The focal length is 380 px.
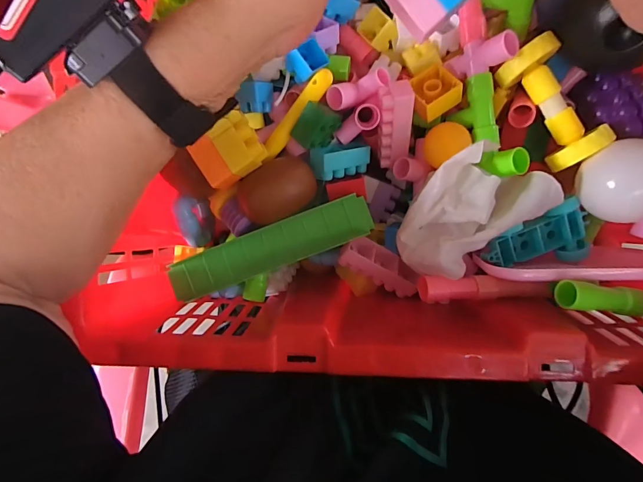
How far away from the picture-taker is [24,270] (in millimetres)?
194

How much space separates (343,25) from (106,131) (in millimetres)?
228

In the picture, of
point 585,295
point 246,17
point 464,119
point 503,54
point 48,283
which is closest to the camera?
point 246,17

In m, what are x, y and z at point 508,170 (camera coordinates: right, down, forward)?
(0.134, -0.050, 0.275)

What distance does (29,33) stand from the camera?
15.6 cm

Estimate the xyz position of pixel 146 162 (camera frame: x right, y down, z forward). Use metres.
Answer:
(-0.098, -0.044, 0.207)

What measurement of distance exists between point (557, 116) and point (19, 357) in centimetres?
45.4

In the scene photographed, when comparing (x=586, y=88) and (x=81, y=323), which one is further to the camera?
(x=586, y=88)

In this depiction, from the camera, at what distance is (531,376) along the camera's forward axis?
22.7 cm

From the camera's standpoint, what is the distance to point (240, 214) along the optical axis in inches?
11.97

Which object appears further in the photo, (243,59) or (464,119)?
(464,119)

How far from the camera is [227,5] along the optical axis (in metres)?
0.175

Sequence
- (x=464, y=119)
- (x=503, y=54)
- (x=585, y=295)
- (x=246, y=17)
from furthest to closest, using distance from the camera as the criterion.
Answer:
(x=464, y=119) > (x=503, y=54) > (x=585, y=295) > (x=246, y=17)

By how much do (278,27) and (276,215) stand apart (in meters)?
0.146

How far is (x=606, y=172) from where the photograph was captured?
0.881ft

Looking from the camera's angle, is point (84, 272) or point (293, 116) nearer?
point (84, 272)

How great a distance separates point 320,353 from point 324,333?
0.044ft

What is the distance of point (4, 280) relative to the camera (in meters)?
0.192

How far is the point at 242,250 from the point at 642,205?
0.953ft

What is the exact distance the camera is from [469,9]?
0.929 feet

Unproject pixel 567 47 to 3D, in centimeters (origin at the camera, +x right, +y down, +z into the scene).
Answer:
(18.3, -14.4, 28.5)

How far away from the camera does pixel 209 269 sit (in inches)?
12.44

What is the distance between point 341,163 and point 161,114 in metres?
0.153
